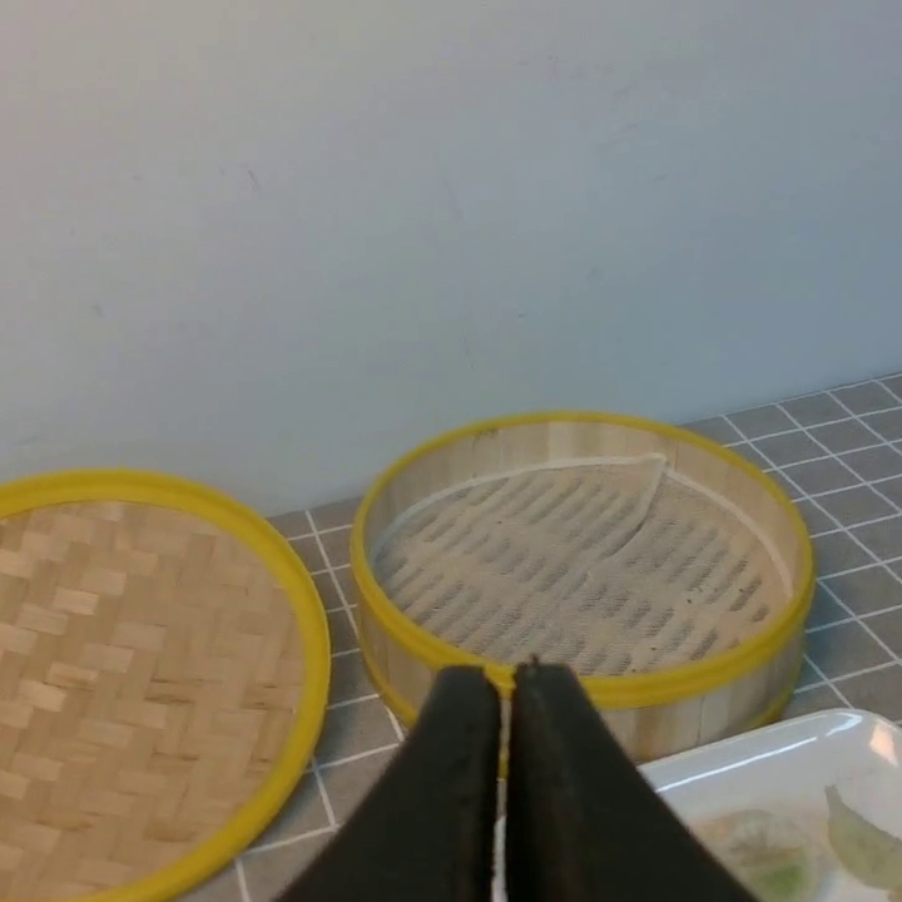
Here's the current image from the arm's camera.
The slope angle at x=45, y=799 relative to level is 8 degrees.
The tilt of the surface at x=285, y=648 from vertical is 65 degrees.
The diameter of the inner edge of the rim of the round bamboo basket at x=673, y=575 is 9.7 inches.
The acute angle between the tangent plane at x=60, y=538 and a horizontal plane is 29 degrees.
